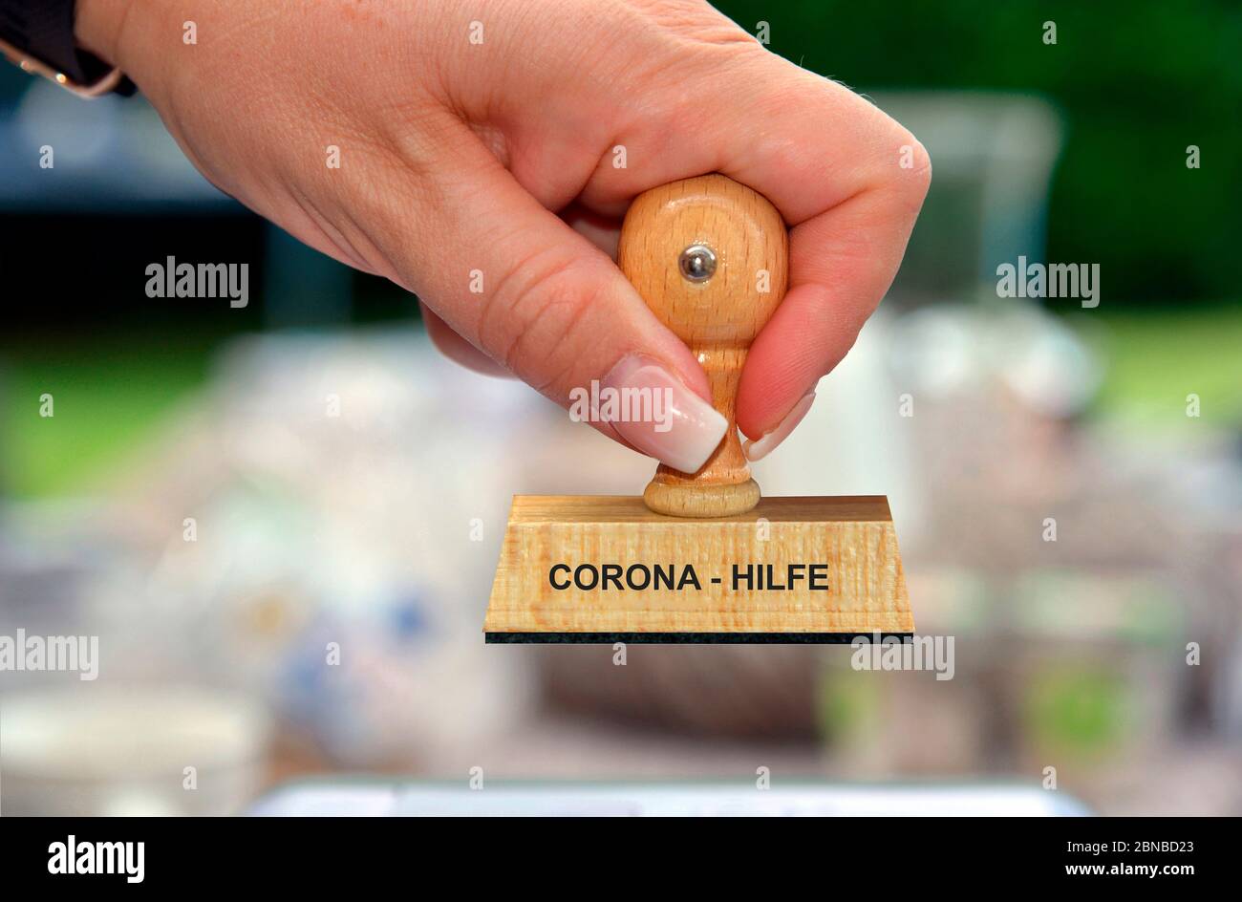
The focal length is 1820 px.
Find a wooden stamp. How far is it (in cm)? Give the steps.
Location: (715, 507)
Endpoints: (692, 641), (718, 175)
Size in the image = sqrt((718 - 692)^2 + (641 - 175)^2) = 467 px
Physical size: about 7.0 cm
Distance = focal length * physical size / size in the image = 1820 * 7.0 / 467 = 27.3 cm
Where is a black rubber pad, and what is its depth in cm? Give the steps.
Location: (686, 636)
Endpoints: (488, 640), (910, 636)
Size in the image = sqrt((910 - 488)^2 + (640 - 636)^2) = 422 px
Physical size: about 6.4 cm
Distance = focal length * physical size / size in the image = 1820 * 6.4 / 422 = 27.6 cm
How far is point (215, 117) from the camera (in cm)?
27.1
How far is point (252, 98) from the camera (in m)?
0.27
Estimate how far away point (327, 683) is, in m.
0.42
